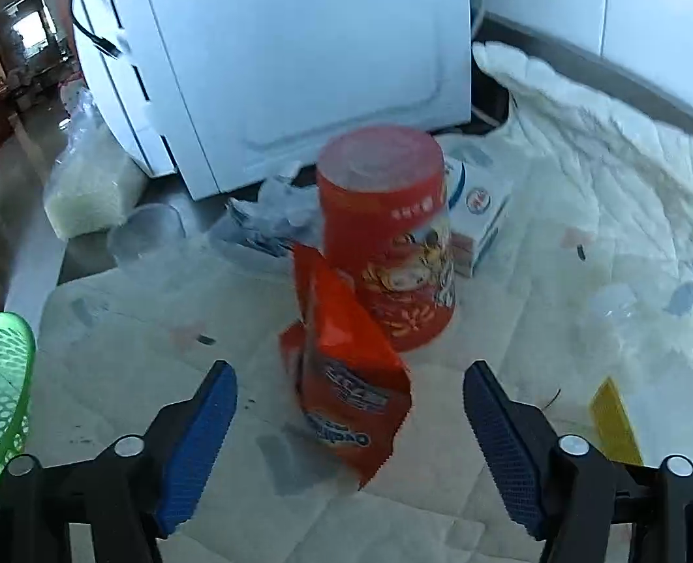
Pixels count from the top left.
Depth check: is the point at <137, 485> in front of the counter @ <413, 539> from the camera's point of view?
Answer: Yes
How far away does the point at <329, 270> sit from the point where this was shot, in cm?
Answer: 18.9
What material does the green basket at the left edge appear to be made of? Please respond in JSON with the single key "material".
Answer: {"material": "plastic"}
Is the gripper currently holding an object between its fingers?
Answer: No, the gripper's fingers are open and are not holding anything.
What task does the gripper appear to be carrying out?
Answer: The gripper appears to be approaching the orange-red packet in order to pick it up.
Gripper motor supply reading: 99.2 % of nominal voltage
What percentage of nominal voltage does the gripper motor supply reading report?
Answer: 99.2 % of nominal voltage
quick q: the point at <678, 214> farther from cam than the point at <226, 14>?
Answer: No
